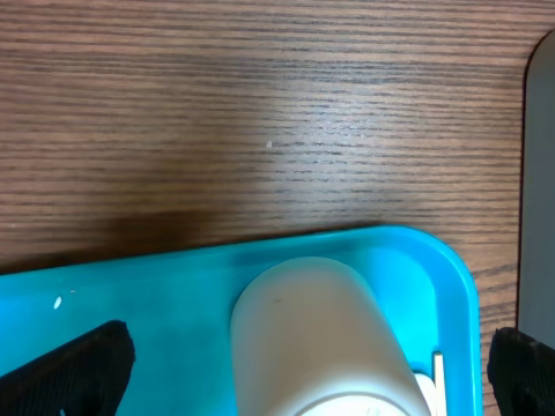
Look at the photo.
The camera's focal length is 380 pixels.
I'm checking: the point at (401, 88) further than 72 mm from the camera?
Yes.
what is distance of the point at (300, 205) to the camera
[millimetres]
The point at (300, 205) sits about 181 mm away.
is the point at (528, 205) further away than 400 mm from cam
No.
Looking at this photo, what's the depth of the point at (464, 161)? [millimetres]
That's 181 mm.
does the point at (369, 178) exceed 100 mm in distance from the camera
Yes.
Find the distance between the point at (118, 309) and the camera. [millimetres]
181 mm or so.
Guess how far the point at (309, 193) is from the lens. [millimetres]
About 180 mm from the camera.
